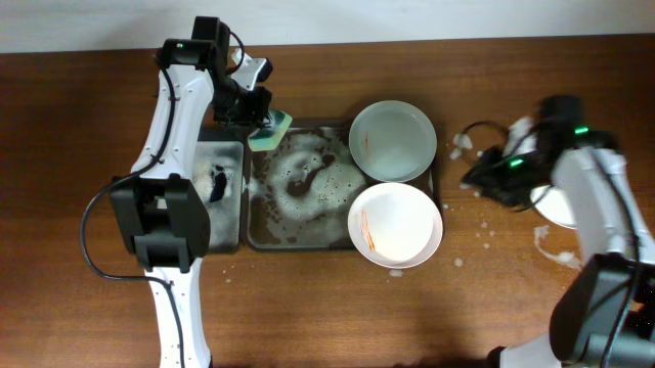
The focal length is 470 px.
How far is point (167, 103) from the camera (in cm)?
60.3
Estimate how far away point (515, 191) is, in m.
0.749
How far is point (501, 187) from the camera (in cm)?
75.3
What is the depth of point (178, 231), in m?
0.563
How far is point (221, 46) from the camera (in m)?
0.745
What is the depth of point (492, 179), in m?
0.749
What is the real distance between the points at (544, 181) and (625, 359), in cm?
29.2
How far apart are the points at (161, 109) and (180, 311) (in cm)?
26.6
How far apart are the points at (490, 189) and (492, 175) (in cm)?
2.7
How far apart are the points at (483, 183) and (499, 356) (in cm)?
26.9
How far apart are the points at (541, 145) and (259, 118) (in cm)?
43.8
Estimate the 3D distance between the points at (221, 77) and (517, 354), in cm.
57.7
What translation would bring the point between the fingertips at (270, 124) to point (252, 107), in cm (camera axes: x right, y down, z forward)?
-1.9, -1.5, -10.1
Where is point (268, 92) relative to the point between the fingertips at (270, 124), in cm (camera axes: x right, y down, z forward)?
0.8, -4.3, -9.4
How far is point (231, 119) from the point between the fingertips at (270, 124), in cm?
10.4
